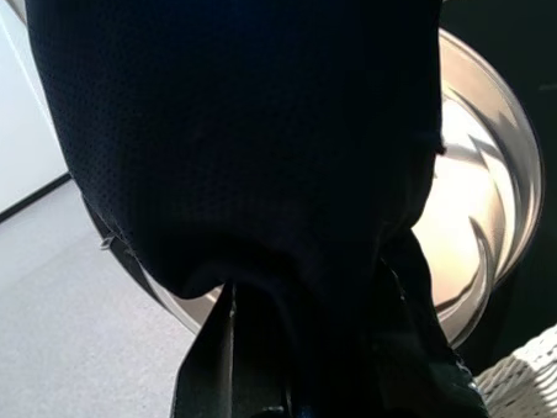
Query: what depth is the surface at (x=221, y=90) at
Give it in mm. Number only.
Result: 82
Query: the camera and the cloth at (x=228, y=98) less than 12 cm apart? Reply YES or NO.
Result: YES
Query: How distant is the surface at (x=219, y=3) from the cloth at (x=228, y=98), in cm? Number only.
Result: 1.5
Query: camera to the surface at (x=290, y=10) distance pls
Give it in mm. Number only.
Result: 81
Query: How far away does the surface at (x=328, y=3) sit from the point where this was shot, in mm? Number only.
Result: 83
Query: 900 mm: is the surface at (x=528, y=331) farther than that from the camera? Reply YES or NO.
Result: NO
